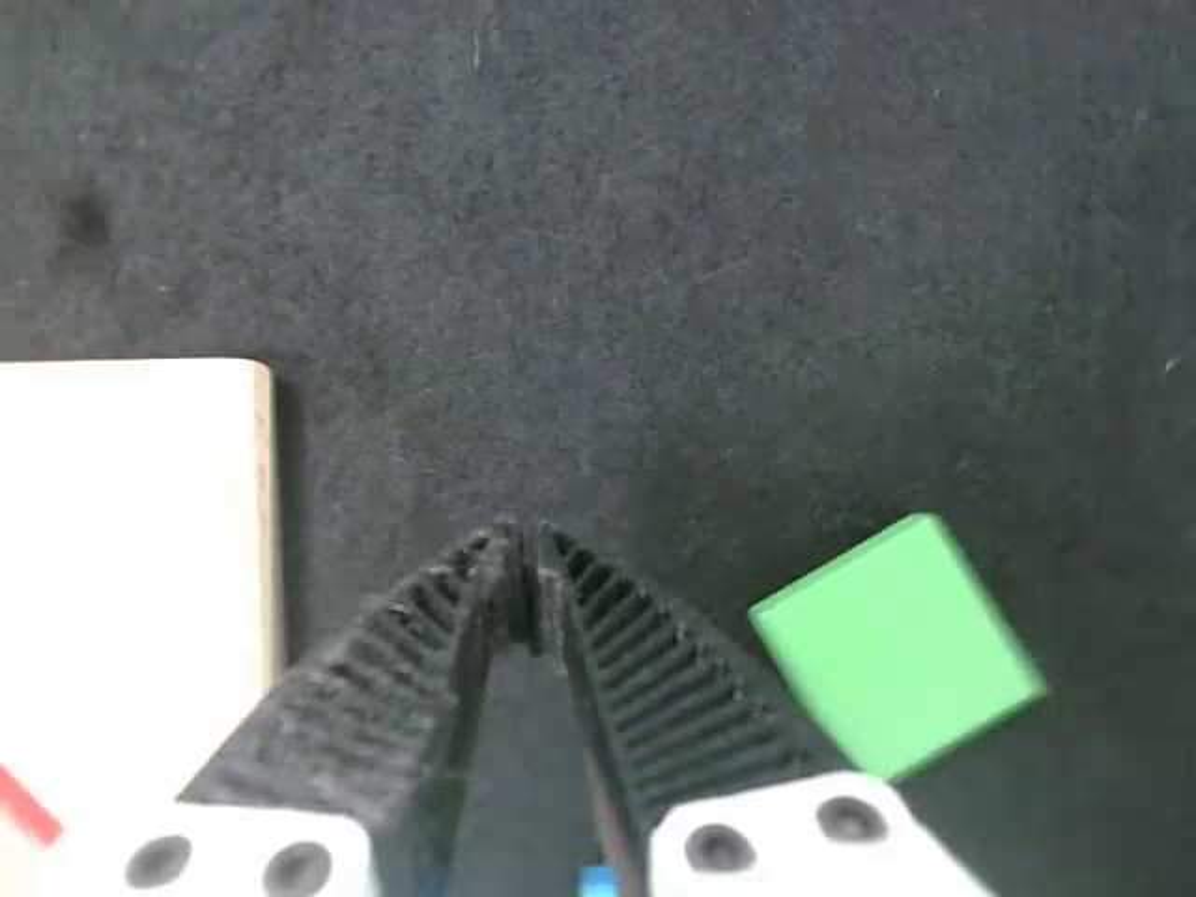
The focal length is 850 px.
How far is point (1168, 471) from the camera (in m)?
0.156
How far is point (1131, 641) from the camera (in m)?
0.154
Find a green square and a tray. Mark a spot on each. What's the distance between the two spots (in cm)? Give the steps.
Green square: at (899, 645), depth ~ 14.4 cm
Tray: at (129, 505), depth ~ 15.7 cm
Difference across the image ~ 13.9 cm
Depth difference = 15.7 - 14.4 = 1.3 cm
Straight-line distance = sqrt(difference across the image**2 + depth difference**2) = sqrt(13.9**2 + 1.3**2) = 14.0 cm
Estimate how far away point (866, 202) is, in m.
0.161
